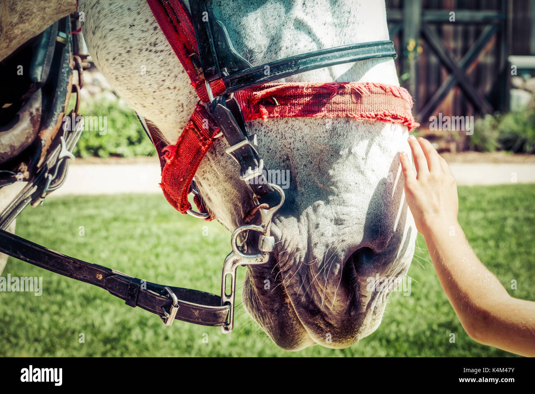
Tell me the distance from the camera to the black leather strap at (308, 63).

78.2cm.

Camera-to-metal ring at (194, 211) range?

94.4cm.

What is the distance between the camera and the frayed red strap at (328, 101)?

78.4cm.

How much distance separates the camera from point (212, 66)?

80.3cm.

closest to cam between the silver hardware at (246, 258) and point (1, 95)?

The silver hardware at (246, 258).

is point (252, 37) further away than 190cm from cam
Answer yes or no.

No.

